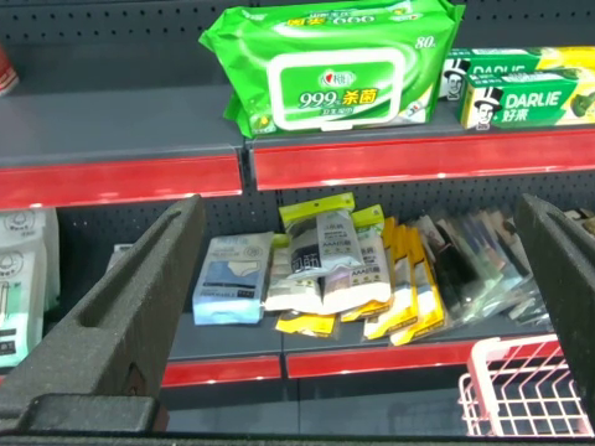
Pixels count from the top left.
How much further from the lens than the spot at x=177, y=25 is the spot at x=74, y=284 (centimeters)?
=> 21.4 cm
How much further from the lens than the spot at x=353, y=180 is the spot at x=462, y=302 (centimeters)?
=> 27.1 cm
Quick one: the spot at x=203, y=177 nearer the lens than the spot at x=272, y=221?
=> yes
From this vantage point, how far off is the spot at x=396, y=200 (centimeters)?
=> 79.1 cm
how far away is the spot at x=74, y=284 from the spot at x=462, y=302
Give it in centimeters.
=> 70.2 cm
